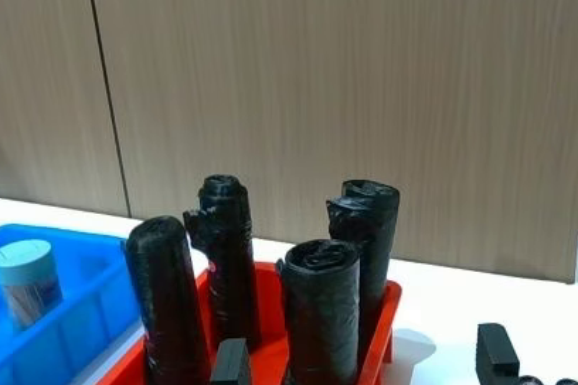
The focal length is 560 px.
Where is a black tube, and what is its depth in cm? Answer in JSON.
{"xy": [177, 371], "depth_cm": 38.6}
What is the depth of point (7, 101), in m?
0.753
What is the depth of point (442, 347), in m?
0.509
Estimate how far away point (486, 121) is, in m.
0.570
